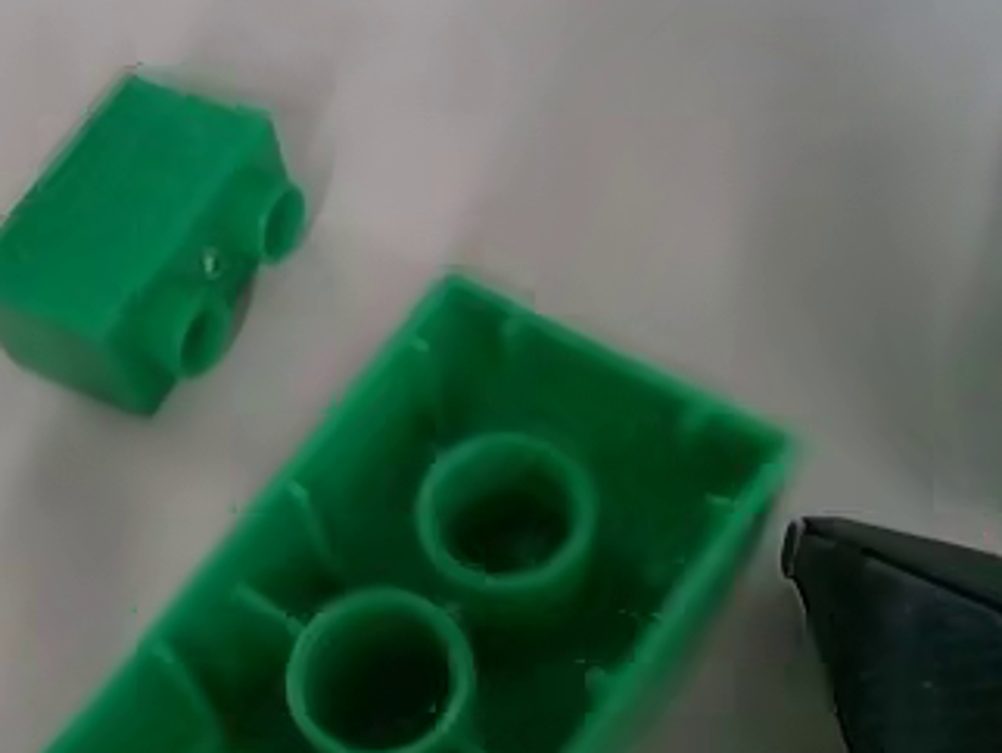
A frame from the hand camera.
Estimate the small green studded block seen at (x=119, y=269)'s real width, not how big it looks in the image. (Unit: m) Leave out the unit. 0.024
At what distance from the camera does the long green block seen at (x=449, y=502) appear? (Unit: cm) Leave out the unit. 10.0
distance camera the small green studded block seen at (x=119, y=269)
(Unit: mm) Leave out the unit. 118
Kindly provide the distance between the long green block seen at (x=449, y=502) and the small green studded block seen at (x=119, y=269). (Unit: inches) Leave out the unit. 1.6
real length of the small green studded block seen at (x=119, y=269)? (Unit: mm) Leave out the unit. 35
